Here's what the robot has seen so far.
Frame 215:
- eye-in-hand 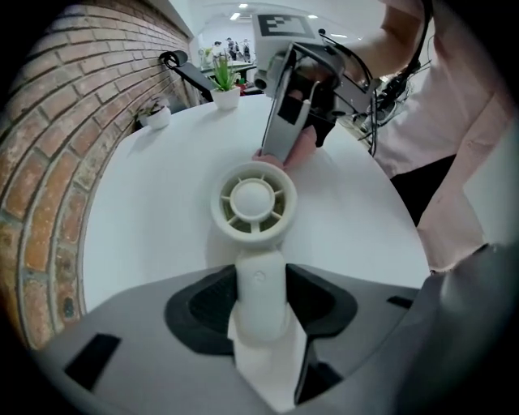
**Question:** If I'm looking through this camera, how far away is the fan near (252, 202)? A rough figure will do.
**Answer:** 86 mm

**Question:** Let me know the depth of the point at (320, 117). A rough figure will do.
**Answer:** 130 mm

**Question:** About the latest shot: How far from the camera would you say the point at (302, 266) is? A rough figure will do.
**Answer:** 107 mm

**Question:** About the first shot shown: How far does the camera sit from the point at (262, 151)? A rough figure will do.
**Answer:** 115 mm

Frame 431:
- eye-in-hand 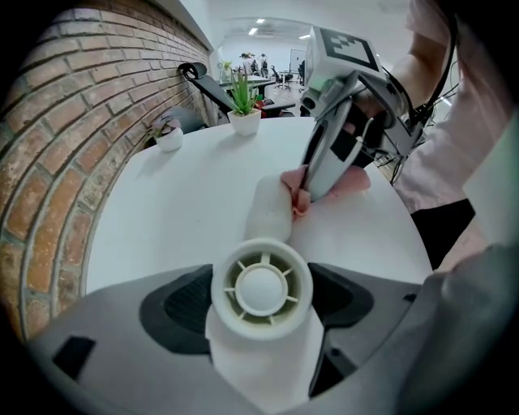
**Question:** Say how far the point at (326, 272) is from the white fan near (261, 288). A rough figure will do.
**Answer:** 40 mm

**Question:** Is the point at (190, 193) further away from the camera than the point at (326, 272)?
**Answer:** yes

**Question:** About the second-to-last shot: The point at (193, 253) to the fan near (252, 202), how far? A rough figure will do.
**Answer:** 86 mm

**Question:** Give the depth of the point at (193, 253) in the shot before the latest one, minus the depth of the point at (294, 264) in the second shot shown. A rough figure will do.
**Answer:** 41 mm

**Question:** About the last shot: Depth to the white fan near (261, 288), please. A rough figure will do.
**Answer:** 64 mm

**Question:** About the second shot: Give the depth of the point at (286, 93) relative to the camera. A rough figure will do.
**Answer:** 2479 mm

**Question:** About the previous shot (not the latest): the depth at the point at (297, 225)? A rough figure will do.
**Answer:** 127 mm

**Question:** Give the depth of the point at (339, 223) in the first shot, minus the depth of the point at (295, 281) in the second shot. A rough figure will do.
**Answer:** 61 mm

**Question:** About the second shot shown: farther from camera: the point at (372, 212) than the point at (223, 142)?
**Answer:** no

